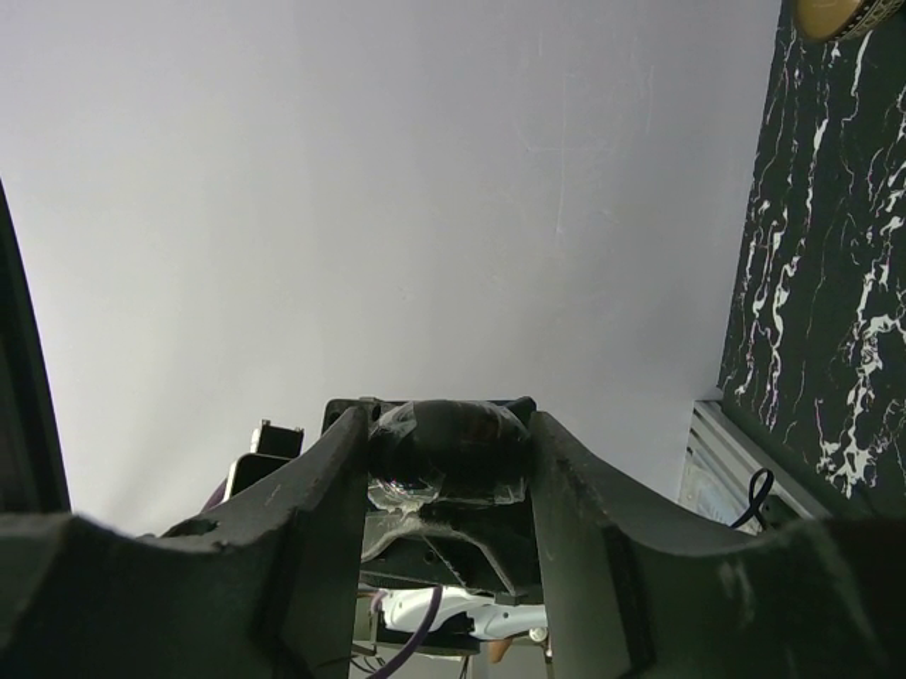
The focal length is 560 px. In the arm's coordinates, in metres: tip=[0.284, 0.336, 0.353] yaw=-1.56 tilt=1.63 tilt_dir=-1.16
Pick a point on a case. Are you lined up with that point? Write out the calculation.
Case: at (450, 432)
Spot straight below the gripper: right of the image
Gap right in the image: about -0.006 m
Gap up in the image: about -0.020 m
Image right, in the arm's axes = (cos(yaw), sin(yaw)) = (cos(-1.56), sin(-1.56)) = (0.011, -1.000)
Image up, in the arm's axes = (-sin(yaw), cos(yaw)) = (1.000, 0.011)
Move = gap right * image right + gap up * image up = -0.006 * (0.011, -1.000) + (-0.020) * (1.000, 0.011) = (-0.020, 0.006) m
New position = tip + move = (0.284, 0.336) + (-0.020, 0.006) = (0.264, 0.342) m
Length of the move = sqrt((-0.020)^2 + 0.006^2) = 0.021 m
Lined up (within 0.02 m)? 0.021 >= 0.02, so no
